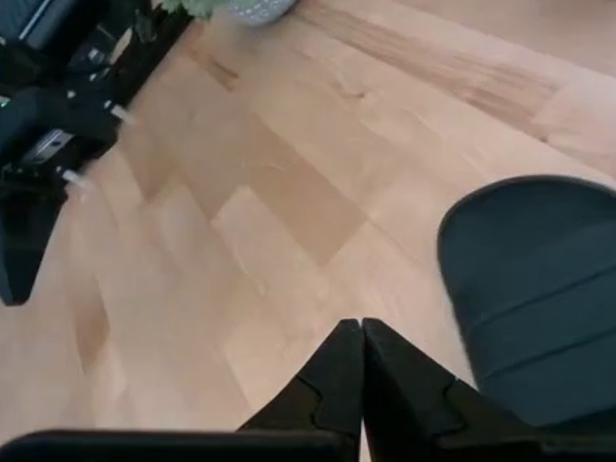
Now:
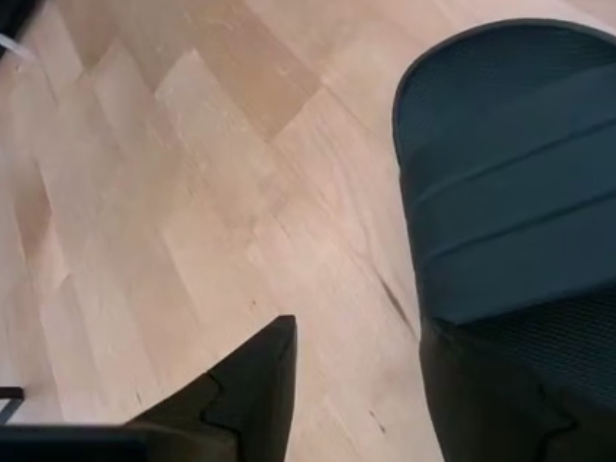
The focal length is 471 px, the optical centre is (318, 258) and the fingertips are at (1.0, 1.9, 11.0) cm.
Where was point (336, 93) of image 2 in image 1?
[381, 226]
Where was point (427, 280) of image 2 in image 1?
[489, 391]
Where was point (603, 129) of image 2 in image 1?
out of view
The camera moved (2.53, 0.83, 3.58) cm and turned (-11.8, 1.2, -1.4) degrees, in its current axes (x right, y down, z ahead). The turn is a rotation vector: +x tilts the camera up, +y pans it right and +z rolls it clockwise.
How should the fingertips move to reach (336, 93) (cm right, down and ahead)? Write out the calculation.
Match in image 1: (381, 226)
Lens distortion: small
Without the rotation = (381, 226) rotated by (11.8, -1.2, 1.4) degrees = (375, 127)
Shift in x = 375 - 336 = 39 px
Pixels from centre = 375 - 318 = 57 px
Depth = (focal length * move right - pixels from centre * move ahead) / shift = (471 * 2.53 - 57 * 3.58) / 39 = (1191.63 - 204.06) / 39 = 987.57 / 39 = 25.3 cm
Right of the camera = (x - centre x) * depth / focal length = (336 - 318) * 25.3 / 471 = 1.0 cm
Down from the camera = (y - centre y) * depth / focal length = (93 - 258) * 25.3 / 471 = -8.9 cm
Offset = (right, down, depth) - fingertips = (1.0, -8.9, 25.3) - (1.0, 1.9, 11.0) = (0.0, -10.8, 14.3) cm
Would the fingertips close on that exact spot? no
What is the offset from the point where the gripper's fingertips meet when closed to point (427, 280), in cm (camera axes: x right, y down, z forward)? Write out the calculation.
Match in image 1: (489, 391)
Lens distortion: small
Without the rotation = (489, 391) rotated by (11.8, -1.2, 1.4) degrees = (470, 294)
Shift in x = 470 - 427 = 43 px
Pixels from centre = 470 - 318 = 152 px
Depth = (focal length * move right - pixels from centre * move ahead) / shift = (471 * 2.53 - 152 * 3.58) / 43 = (1191.63 - 544.16) / 43 = 647.47 / 43 = 15.1 cm
Right of the camera = (x - centre x) * depth / focal length = (427 - 318) * 15.1 / 471 = 3.5 cm
Down from the camera = (y - centre y) * depth / focal length = (280 - 258) * 15.1 / 471 = 0.7 cm
Offset = (right, down, depth) - fingertips = (3.5, 0.7, 15.1) - (1.0, 1.9, 11.0) = (2.5, -1.2, 4.1) cm
Would the fingertips close on that exact spot? no
